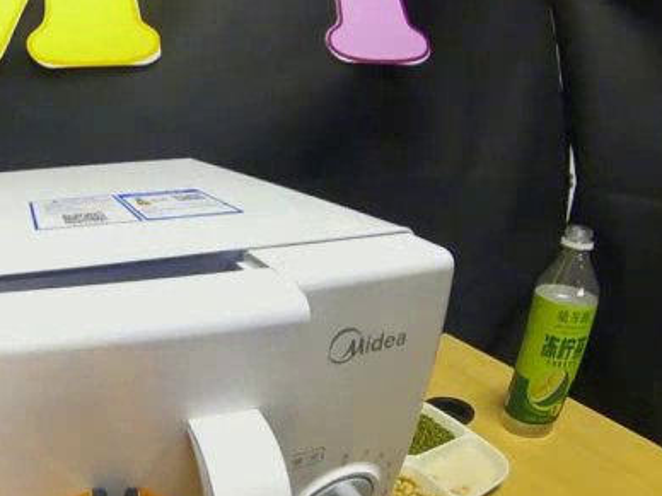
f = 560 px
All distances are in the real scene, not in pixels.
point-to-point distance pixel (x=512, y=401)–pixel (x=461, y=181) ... 0.389 meters
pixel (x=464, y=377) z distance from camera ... 0.582 meters
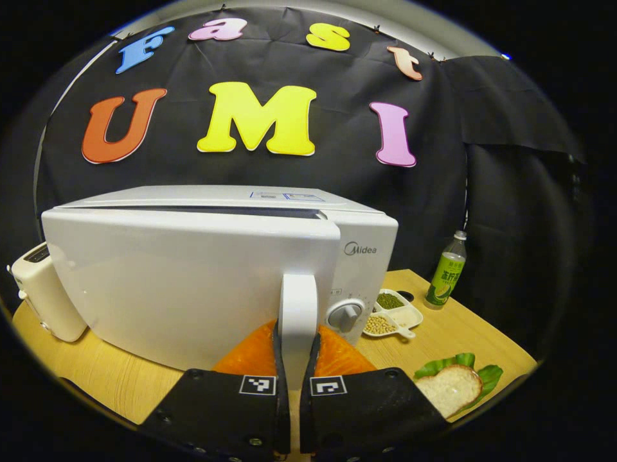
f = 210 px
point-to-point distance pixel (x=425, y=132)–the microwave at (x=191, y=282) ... 0.875 meters
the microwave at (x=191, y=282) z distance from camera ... 0.124 meters
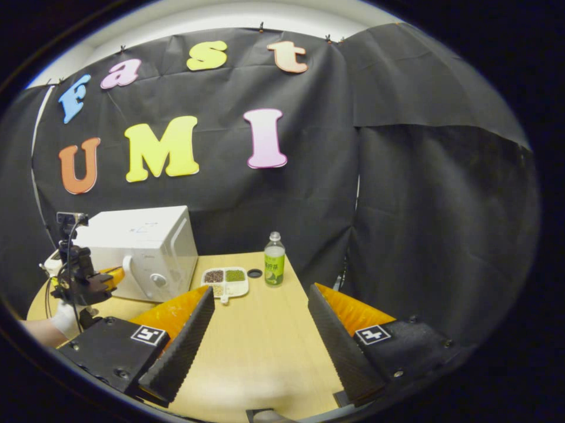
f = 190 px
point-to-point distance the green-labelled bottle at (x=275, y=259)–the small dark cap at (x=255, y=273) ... 0.172 meters
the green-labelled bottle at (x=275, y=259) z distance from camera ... 0.550 meters
